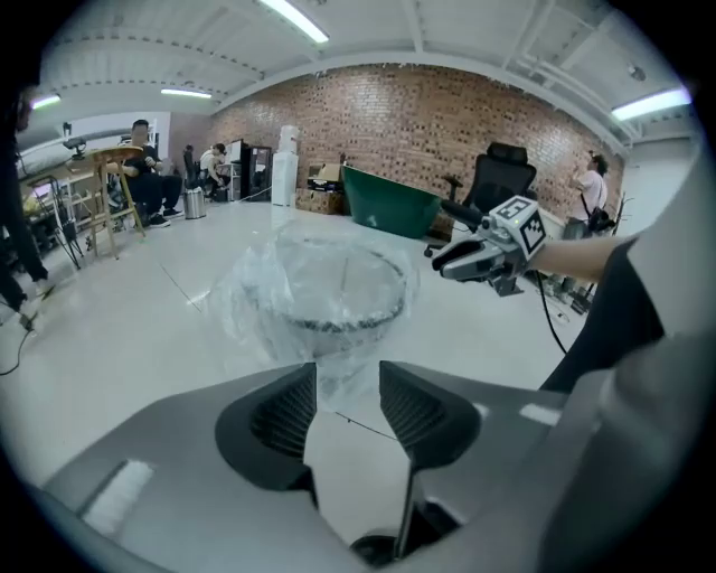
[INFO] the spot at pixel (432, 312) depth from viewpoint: 633 mm
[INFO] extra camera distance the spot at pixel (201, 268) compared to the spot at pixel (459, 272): 398 mm
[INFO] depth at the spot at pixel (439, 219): 2078 mm
